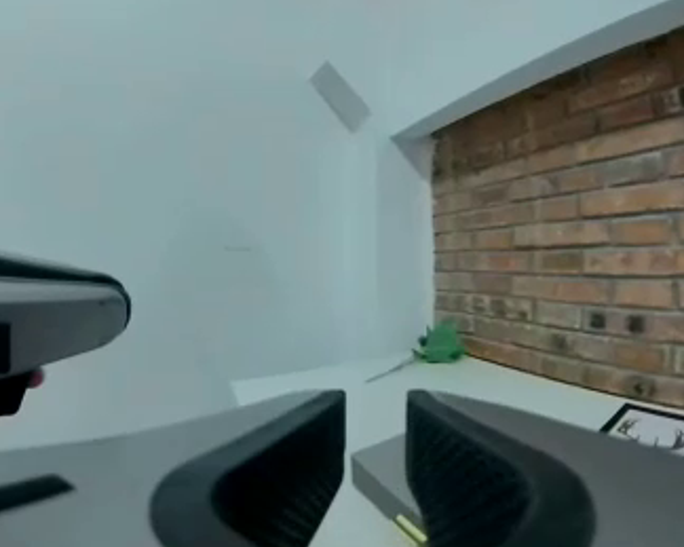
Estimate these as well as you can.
[INFO] distance from camera to the spot at pixel x=199, y=332 (cm): 84
[INFO] camera proximity the box at x=381, y=478 vs the spot at pixel x=224, y=112: box at x=381, y=478
[INFO] depth reading for the spot at pixel x=157, y=199 (cm): 78
[INFO] the spot at pixel x=431, y=144 depth (cm): 96
[INFO] the spot at pixel x=159, y=233 z distance from camera (cm): 79
[INFO] range the box at x=381, y=478 to the spot at pixel x=592, y=138 (cm): 71
[INFO] the spot at pixel x=592, y=138 depth estimate (cm): 50
[INFO] real distance the spot at pixel x=157, y=199 to the spot at pixel x=224, y=112 (cm): 32
